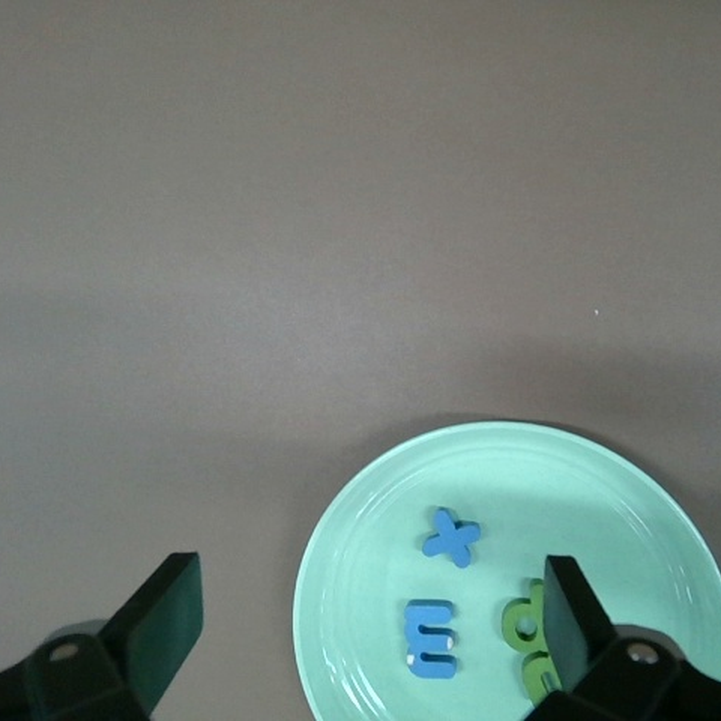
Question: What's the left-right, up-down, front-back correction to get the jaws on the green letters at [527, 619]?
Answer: right by 6.9 centimeters, down by 7.3 centimeters, forward by 11.6 centimeters

